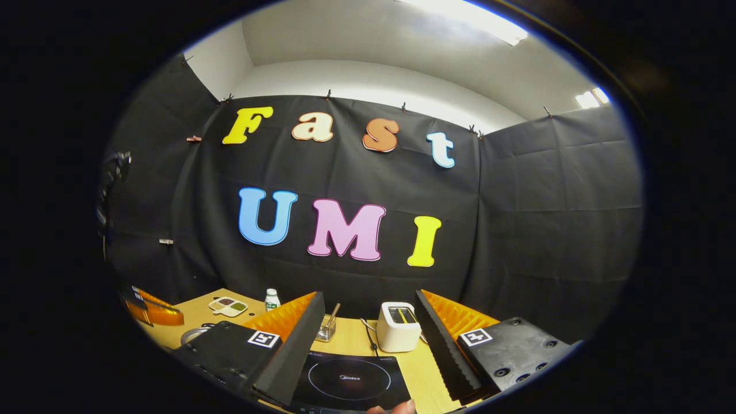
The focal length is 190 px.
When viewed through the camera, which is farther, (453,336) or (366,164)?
(366,164)

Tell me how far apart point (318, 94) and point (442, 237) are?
1.515 meters

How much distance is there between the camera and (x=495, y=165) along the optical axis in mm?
1054

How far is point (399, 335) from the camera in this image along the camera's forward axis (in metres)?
0.456

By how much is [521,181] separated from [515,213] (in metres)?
0.228

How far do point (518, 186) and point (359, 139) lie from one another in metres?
1.061

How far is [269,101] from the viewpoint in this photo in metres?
0.936

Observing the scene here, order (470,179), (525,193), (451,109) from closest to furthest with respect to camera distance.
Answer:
(525,193)
(470,179)
(451,109)

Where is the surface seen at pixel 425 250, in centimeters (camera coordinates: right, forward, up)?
(31.7, 98.7, -25.6)

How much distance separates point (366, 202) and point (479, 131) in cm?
127.2

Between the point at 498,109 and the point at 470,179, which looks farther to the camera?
the point at 498,109

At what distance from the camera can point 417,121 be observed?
3.888 feet

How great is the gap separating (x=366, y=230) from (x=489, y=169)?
998 millimetres

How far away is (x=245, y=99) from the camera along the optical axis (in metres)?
0.866

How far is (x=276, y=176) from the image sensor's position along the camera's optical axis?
936mm

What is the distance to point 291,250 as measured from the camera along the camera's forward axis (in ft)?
2.923

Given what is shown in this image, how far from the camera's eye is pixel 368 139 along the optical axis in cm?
108.1

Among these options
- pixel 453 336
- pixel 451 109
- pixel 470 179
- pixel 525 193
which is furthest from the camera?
pixel 451 109

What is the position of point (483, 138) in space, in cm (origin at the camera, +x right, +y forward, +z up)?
(94.7, 120.0, 67.5)

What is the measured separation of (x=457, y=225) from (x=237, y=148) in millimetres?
1445

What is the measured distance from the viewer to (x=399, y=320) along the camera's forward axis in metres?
0.519

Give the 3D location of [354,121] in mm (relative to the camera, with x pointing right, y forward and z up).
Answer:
(-97, 1094, 679)

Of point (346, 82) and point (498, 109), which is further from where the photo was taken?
point (498, 109)
